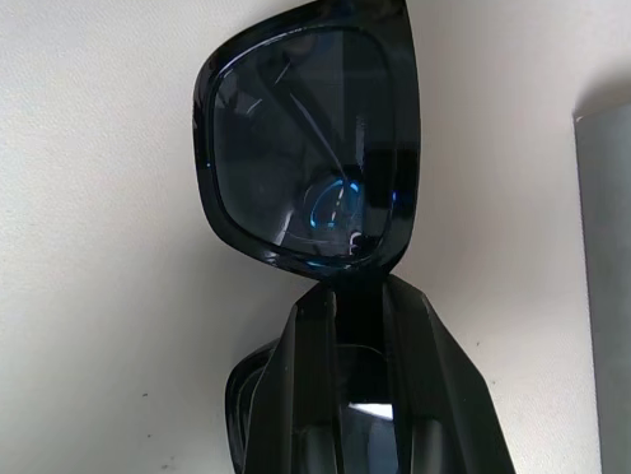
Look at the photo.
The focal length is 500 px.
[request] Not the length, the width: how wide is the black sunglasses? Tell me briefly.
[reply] Approximately 0.054 metres.
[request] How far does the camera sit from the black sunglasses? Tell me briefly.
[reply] I'd estimate 0.119 metres.
